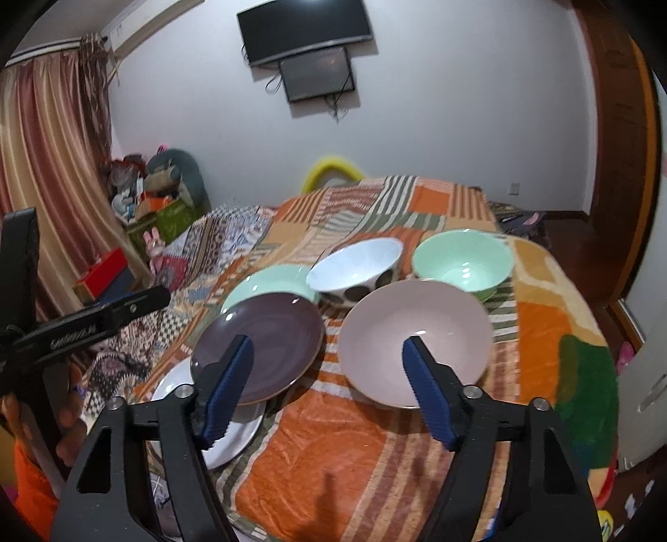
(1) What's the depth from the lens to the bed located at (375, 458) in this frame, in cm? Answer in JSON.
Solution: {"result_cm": 19.4}
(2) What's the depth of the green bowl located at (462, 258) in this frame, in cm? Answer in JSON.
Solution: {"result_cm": 35.6}
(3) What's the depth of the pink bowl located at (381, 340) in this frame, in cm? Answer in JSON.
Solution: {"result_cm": 28.2}
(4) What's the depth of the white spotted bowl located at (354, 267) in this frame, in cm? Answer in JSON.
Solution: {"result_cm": 41.0}
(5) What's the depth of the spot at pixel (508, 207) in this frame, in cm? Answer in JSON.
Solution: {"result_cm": 120.2}
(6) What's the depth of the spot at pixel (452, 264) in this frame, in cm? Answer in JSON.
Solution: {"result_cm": 36.2}
